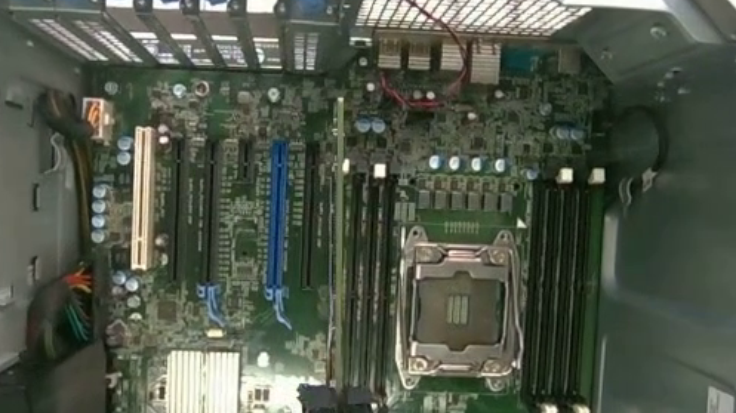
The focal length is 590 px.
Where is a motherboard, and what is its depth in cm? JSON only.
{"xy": [362, 225], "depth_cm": 36.6}
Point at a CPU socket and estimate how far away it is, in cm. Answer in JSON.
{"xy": [459, 296], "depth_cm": 36.8}
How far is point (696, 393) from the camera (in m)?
0.281
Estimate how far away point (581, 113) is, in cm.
36.9
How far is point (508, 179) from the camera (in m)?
0.369
